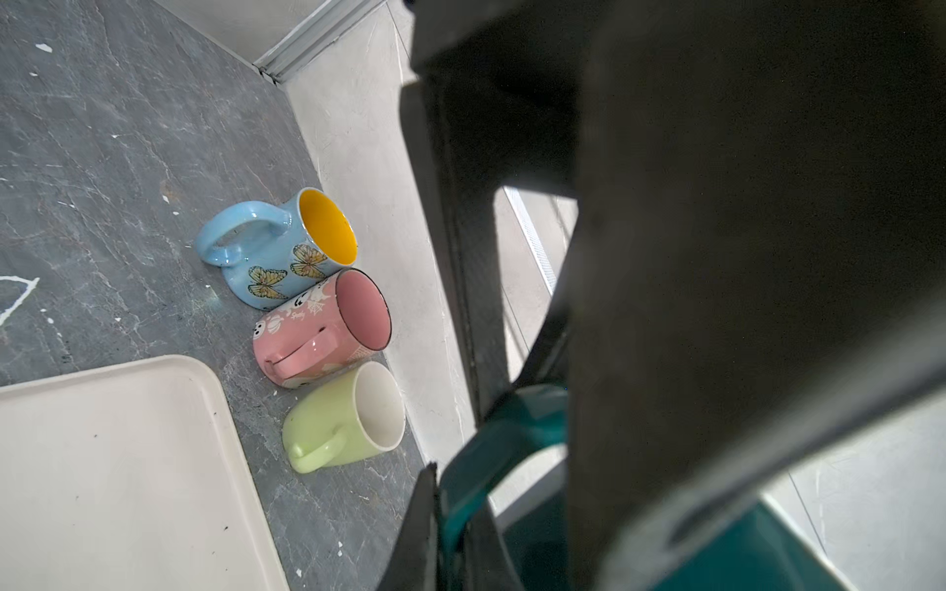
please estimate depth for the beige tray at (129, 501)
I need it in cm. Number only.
21.5
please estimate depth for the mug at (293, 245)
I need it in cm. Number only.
30.7
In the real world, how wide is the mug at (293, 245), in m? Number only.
0.092
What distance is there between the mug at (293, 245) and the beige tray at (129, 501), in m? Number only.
0.202
